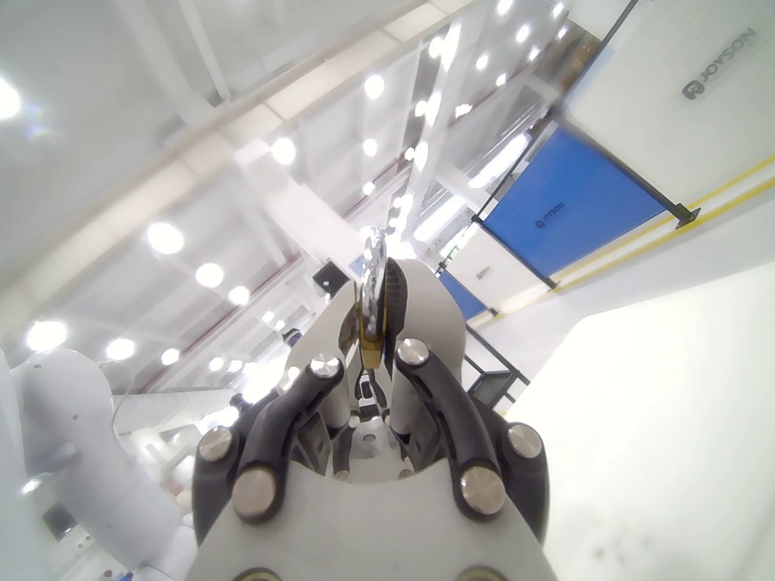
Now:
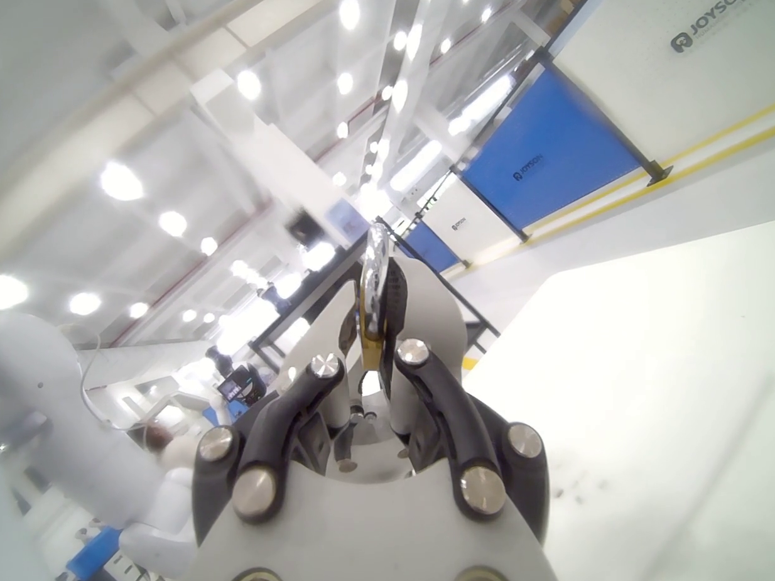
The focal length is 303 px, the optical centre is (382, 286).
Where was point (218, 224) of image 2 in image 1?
[251, 274]
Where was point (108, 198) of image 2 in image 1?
[152, 250]
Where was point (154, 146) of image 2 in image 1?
[198, 204]
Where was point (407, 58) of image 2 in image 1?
[427, 122]
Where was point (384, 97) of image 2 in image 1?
[407, 158]
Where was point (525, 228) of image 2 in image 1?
[552, 275]
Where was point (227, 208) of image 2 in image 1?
[260, 261]
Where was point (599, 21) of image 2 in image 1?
[608, 77]
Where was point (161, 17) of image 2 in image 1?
[209, 95]
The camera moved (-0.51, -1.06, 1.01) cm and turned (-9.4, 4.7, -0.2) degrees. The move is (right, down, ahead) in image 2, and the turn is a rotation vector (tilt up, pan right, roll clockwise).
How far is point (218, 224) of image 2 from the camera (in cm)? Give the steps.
Same point in image 1: (251, 274)
Lens distortion: small
With the camera's turn undone = (251, 274) rotated by (9.4, -4.7, 0.2) degrees = (217, 221)
Shift in y = 221 - 224 = -3 px, too small to triangulate
Depth by eye ~ 466.1 cm
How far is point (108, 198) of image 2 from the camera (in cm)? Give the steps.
Same point in image 1: (152, 250)
Lens distortion: too large to triangulate
Depth by eye ~ 300.1 cm
